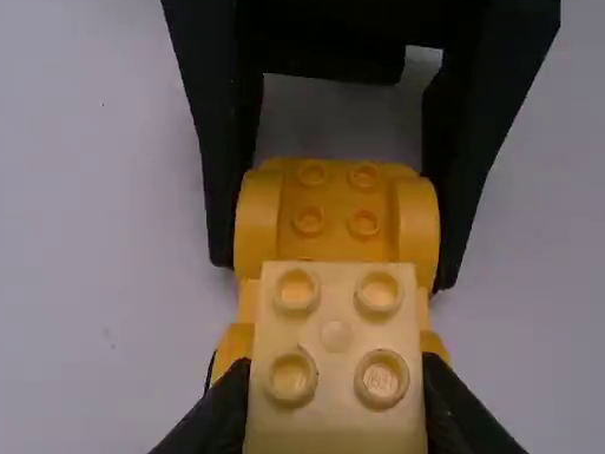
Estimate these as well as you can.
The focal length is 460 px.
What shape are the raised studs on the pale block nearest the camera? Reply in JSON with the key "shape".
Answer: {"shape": "round"}
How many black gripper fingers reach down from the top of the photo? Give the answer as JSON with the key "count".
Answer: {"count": 2}
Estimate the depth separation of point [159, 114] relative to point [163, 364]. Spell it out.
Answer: Four centimetres.
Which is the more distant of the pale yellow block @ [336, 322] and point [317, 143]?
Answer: Point [317, 143].
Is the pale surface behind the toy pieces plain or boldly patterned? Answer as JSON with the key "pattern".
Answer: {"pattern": "plain"}
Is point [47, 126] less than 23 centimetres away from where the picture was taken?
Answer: Yep.
